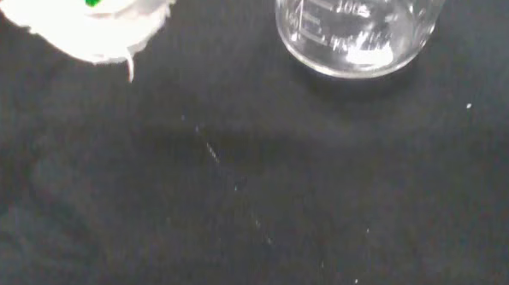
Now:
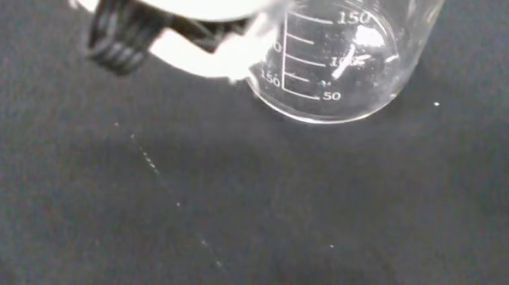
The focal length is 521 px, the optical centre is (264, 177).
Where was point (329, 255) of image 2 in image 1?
[364, 237]
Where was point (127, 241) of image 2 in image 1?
[193, 219]
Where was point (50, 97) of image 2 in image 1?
[127, 92]
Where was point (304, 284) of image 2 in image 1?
[342, 261]
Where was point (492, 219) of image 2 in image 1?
out of view
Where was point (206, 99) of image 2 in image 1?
[260, 96]
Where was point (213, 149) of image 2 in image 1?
[265, 142]
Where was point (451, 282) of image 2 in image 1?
[471, 264]
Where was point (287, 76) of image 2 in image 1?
moved
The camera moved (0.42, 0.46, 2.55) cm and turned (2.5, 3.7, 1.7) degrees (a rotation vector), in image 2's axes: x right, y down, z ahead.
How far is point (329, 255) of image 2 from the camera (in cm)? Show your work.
In image 1: (364, 237)
Lens distortion: small
Corrected for the turn = (364, 237) rotated by (-2.5, -3.7, -1.7) degrees = (332, 257)
Shift in x = 332 - 329 = 3 px, too small to triangulate
Depth by eye ≈ 15.7 cm
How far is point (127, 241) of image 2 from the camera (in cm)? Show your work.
In image 1: (193, 219)
Lens distortion: small
Corrected for the turn = (193, 219) rotated by (-2.5, -3.7, -1.7) degrees = (160, 245)
Shift in x = 160 - 127 = 33 px
Pixels from centre = 160 - 264 = -104 px
Depth = (focal length × move right - pixels from centre × move ahead) / shift = (521 × 0.42 - (-104) × 2.55) / 33 = (218.82 - (-265.2)) / 33 = 484.02 / 33 = 14.7 cm
